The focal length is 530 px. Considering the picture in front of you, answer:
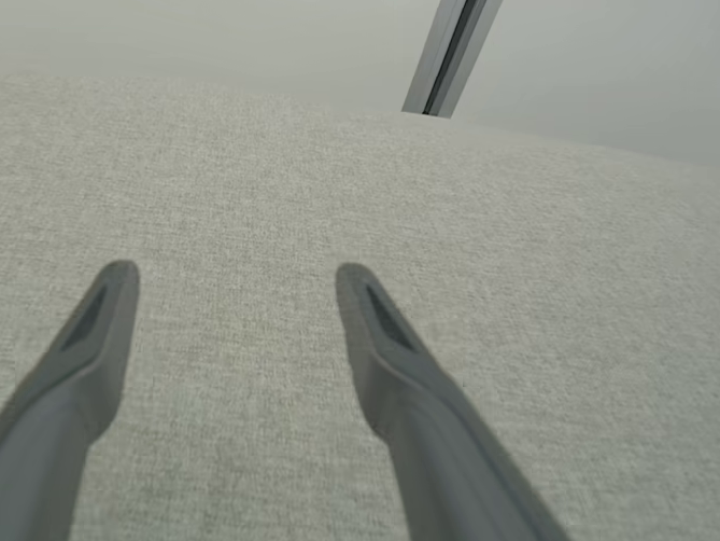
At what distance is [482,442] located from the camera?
0.07 metres

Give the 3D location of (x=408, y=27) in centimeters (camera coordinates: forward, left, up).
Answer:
(63.8, -5.7, 29.0)

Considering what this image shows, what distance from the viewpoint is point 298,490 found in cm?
14.8

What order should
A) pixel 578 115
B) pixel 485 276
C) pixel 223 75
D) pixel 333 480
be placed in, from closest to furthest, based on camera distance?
pixel 333 480 → pixel 485 276 → pixel 223 75 → pixel 578 115

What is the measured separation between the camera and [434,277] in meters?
0.23

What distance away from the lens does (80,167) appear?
233mm

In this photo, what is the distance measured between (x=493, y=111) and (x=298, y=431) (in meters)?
0.66

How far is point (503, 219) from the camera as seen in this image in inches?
11.31

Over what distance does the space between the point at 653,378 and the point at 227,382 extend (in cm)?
15.9

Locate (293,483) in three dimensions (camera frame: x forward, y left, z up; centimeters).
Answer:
(14.9, 1.9, -5.9)

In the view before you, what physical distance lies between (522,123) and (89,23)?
56.5cm

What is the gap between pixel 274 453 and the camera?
6.06 inches

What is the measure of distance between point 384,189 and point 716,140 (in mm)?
709

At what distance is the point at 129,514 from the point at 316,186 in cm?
17.9

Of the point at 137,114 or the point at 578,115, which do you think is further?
the point at 578,115

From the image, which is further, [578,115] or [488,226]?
[578,115]

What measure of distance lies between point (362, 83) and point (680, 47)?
0.39 meters

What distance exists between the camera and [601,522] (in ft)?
0.56

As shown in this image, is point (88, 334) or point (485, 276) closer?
point (88, 334)

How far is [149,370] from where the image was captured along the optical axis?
0.16 m

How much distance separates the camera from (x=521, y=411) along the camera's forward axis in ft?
0.63

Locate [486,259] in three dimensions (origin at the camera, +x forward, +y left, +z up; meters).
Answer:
(0.254, -0.056, 0.006)

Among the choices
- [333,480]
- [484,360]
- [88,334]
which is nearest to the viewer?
[88,334]
